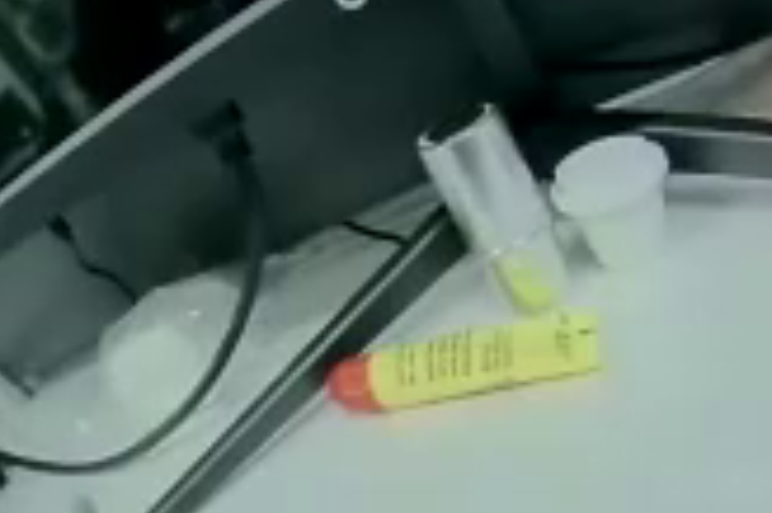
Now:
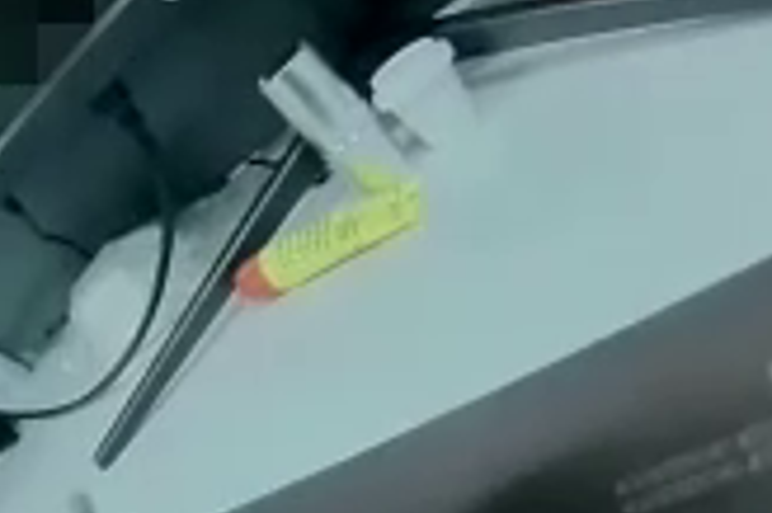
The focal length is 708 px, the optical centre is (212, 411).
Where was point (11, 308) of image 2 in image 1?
[21, 320]
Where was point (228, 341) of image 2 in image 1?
[305, 447]
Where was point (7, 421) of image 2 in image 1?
out of view
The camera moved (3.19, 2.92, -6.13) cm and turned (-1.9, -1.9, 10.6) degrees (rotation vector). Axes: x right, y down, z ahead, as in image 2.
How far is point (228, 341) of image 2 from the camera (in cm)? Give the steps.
Match in image 1: (305, 447)
Lens distortion: small
Corrected for the turn = (305, 447) rotated by (1.9, 1.9, -10.6) degrees = (332, 404)
Parallax in x = 332 − 228 = 104 px
Pixels from centre = 332 − 212 = 120 px
Depth = (focal length × move right − pixels from centre × move ahead) ÷ parallax = (708 × 3.19 − 120 × (-6.13)) ÷ 104 = (2258.52 − (-735.6)) ÷ 104 = 2994.12 ÷ 104 = 28.8 cm
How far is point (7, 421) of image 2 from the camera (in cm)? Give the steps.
Match in image 1: out of view, so can't triangulate
Estimated depth ≈ 45.0 cm
